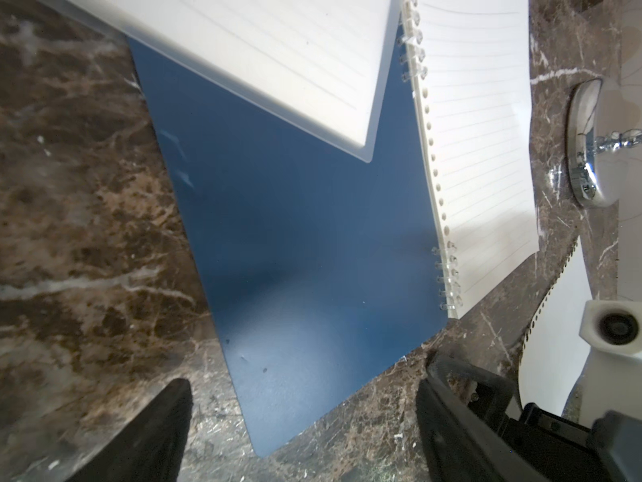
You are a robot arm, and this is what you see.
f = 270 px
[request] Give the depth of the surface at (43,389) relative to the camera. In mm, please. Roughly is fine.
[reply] 84 millimetres from the camera.
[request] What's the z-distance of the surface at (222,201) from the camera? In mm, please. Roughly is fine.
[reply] I'd say 115 millimetres.
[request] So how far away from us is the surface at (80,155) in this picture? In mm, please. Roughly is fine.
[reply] Roughly 88 millimetres.
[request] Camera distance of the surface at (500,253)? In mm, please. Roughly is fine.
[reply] About 252 millimetres.
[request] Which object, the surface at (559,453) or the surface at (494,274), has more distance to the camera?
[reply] The surface at (494,274) is further.
